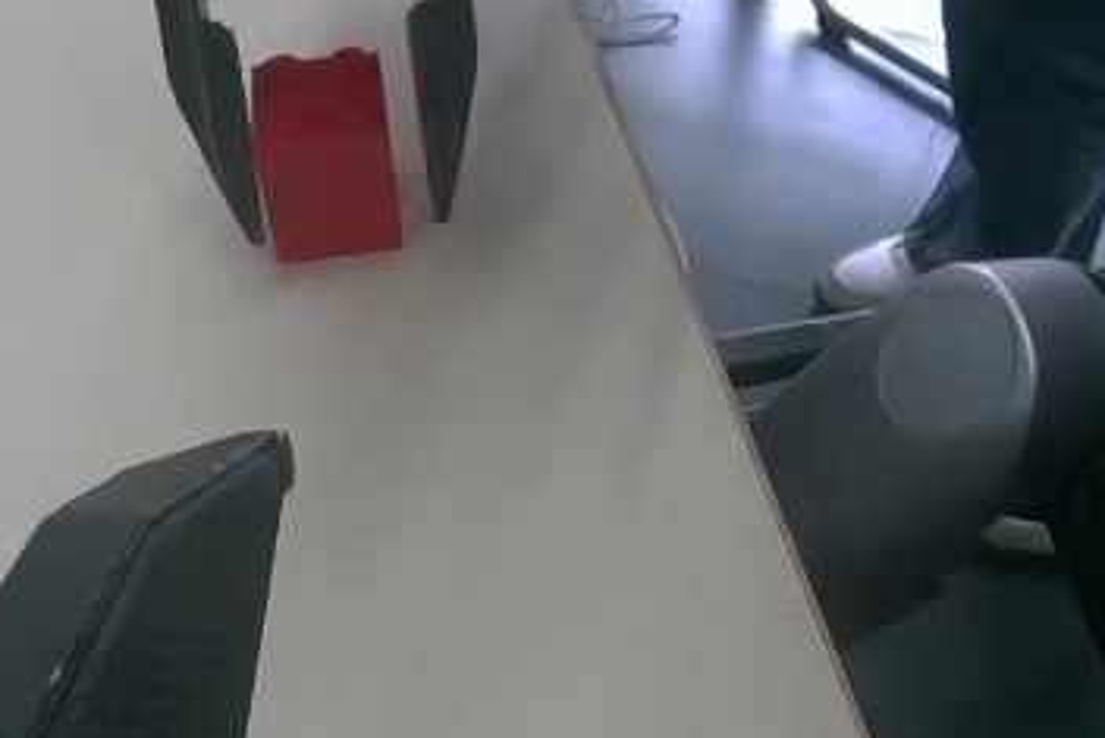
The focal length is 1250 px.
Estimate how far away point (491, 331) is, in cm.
28.0
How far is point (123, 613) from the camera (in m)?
0.068
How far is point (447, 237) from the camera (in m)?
0.297
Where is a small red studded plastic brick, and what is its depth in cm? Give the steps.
Pixel: (321, 114)
Edges: (310, 59), (338, 255)
Span in pixels = √((338 - 310)² + (255 - 59)²) = 198 px
True span ≈ 4.6 cm
Distance = focal length · true span / span in pixels = 1250 · 4.6 / 198 = 29.0 cm
